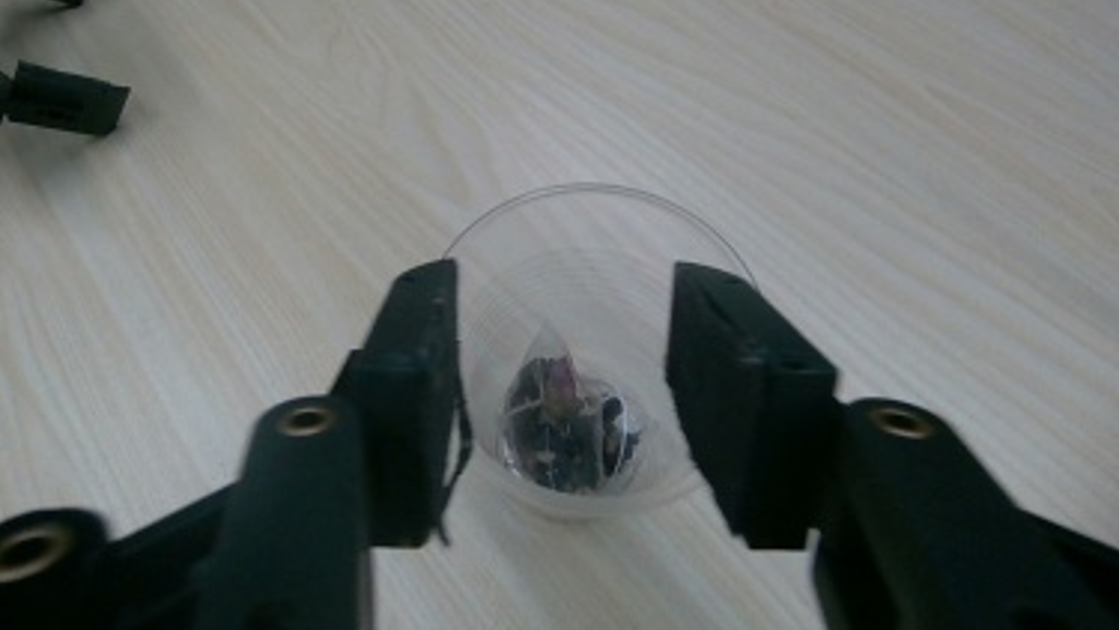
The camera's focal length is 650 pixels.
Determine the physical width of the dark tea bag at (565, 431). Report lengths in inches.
About 1.8 in, judging by the image.
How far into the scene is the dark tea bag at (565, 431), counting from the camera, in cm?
Roughly 20.9 cm.
